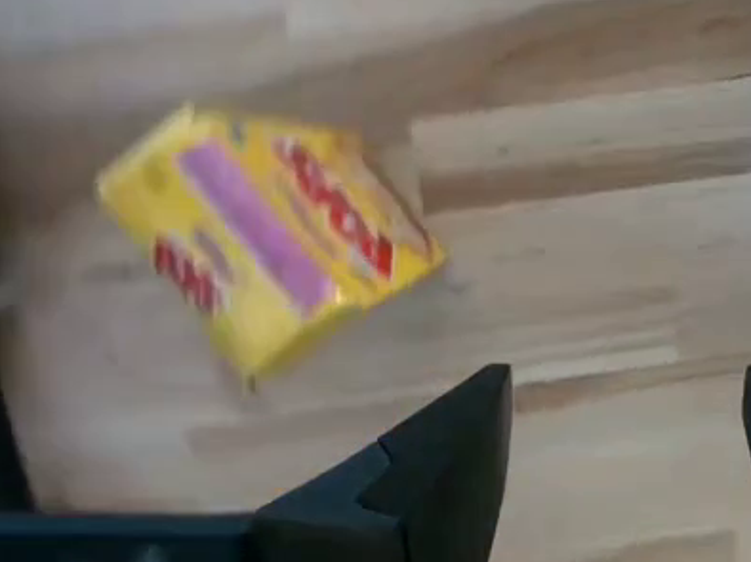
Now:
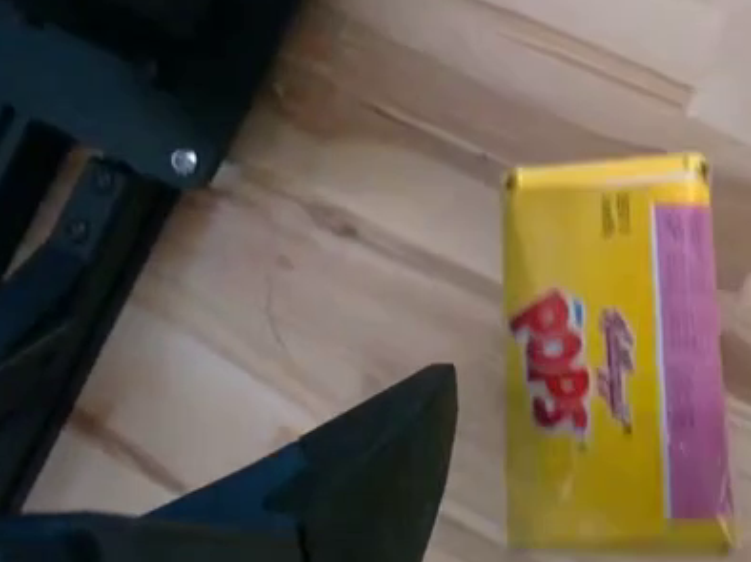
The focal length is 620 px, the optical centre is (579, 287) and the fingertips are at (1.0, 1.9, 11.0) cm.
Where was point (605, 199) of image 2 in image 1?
[141, 172]
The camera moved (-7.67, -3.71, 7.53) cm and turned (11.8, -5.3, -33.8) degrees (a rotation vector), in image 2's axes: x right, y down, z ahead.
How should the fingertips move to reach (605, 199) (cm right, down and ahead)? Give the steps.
In image 1: (141, 172)
Lens distortion: small
Corrected for the turn = (141, 172) rotated by (-11.8, 5.3, 33.8) degrees = (326, 111)
Disparity in x = 326 − 605 = -279 px
Pixels from centre = 326 − 579 = -253 px
Depth = (focal length × move right − pixels from centre × move ahead) / disparity = (620 × (-7.67) − (-253) × 7.53) / (-279) = (-4755.4 − (-1905.09)) / (-279) = -2850.31 / (-279) = 10.2 cm
Right of the camera = (x − centre x) × depth / focal length = (605 − 579) × 10.2 / 620 = 0.4 cm
Down from the camera = (y − centre y) × depth / focal length = (199 − 287) × 10.2 / 620 = -1.4 cm
Offset = (right, down, depth) − fingertips = (0.4, -1.4, 10.2) − (1.0, 1.9, 11.0) = (-0.6, -3.3, -0.8) cm
Between the fingers? no
